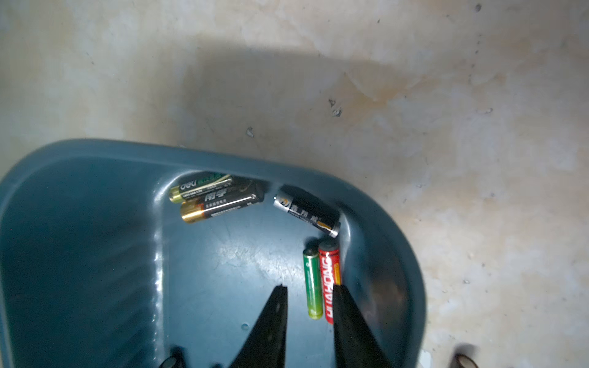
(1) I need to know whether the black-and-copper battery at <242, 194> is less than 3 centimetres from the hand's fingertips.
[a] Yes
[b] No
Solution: b
